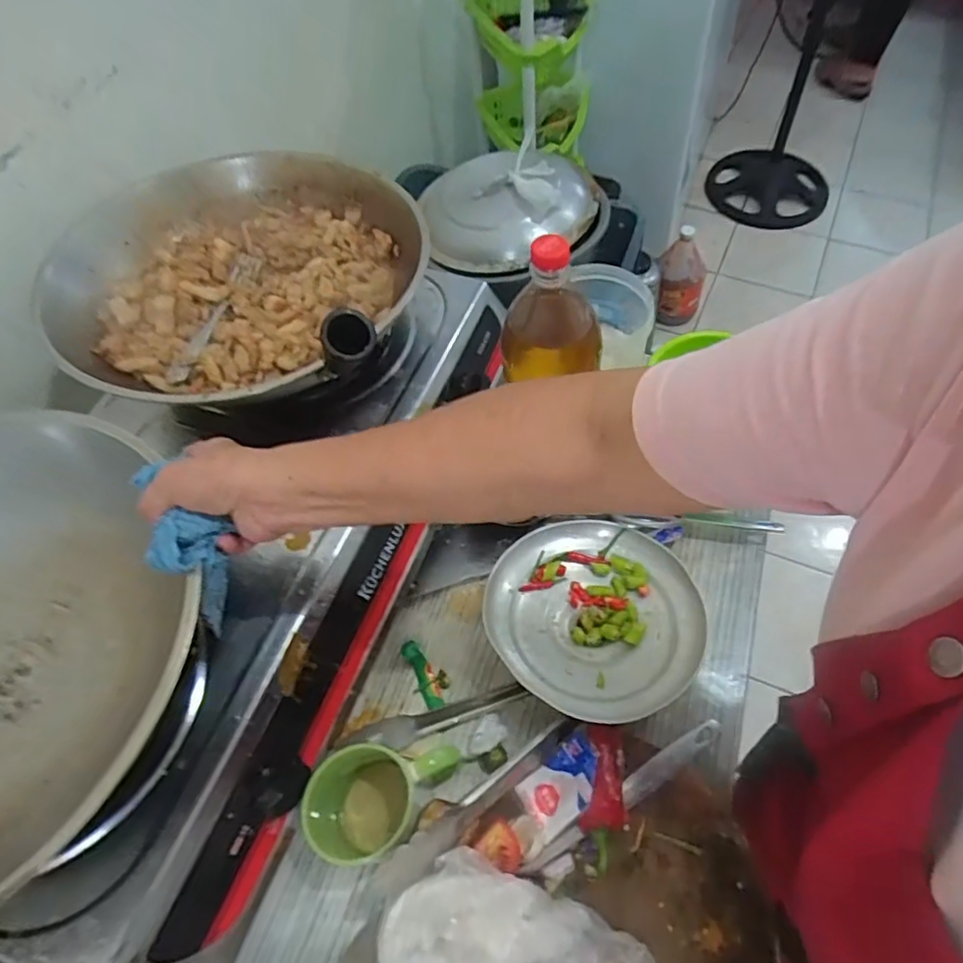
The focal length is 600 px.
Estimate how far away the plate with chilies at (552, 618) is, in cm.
58.9
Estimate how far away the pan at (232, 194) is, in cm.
60.5
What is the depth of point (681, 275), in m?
1.606
